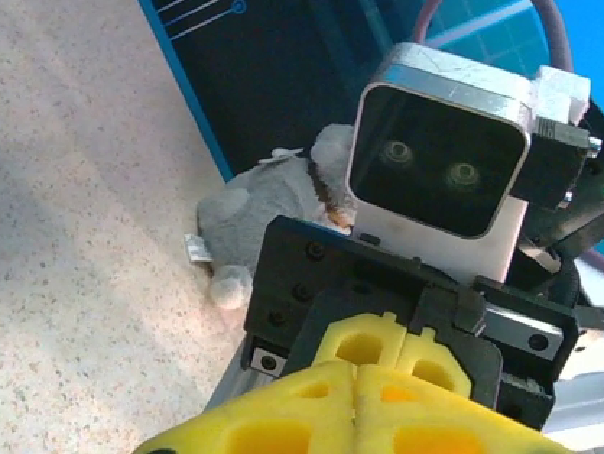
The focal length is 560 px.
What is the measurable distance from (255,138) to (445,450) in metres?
0.66

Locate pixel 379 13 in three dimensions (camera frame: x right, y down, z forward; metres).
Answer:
(0.092, -0.254, 0.650)

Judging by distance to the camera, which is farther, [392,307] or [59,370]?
[59,370]

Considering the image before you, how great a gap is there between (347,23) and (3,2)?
0.38 metres

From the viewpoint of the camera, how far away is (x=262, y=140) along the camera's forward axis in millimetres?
712

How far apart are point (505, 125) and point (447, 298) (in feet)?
0.18

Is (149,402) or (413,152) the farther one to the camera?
(149,402)

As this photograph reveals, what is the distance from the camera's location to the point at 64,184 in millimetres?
384

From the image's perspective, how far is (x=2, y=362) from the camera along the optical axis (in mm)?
288

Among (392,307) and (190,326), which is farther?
(190,326)

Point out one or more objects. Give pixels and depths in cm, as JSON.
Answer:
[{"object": "grey plush toy", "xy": [262, 207], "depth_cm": 53.0}]

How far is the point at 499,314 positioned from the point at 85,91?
388 mm

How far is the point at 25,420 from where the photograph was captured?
28.9 centimetres

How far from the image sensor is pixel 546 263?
24.8cm

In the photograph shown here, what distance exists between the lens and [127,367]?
376mm

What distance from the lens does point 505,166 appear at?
134 millimetres

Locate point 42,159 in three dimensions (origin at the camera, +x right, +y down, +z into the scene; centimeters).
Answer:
(-16.7, -4.4, 37.3)

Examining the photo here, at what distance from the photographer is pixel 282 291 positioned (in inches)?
7.18
